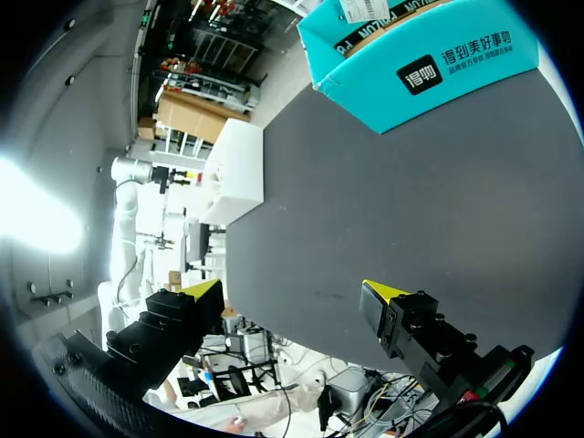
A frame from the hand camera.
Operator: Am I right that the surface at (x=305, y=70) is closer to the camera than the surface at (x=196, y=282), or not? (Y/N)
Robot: Y
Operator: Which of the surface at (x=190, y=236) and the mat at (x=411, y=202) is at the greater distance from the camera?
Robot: the surface at (x=190, y=236)
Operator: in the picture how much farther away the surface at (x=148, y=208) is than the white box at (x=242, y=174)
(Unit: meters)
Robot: 3.16 meters
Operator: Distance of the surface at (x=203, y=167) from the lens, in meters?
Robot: 4.76 meters
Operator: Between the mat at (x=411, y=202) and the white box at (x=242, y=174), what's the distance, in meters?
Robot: 0.48 meters
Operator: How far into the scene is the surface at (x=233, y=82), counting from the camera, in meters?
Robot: 2.84 meters
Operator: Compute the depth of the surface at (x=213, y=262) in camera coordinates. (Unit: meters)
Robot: 3.74 meters
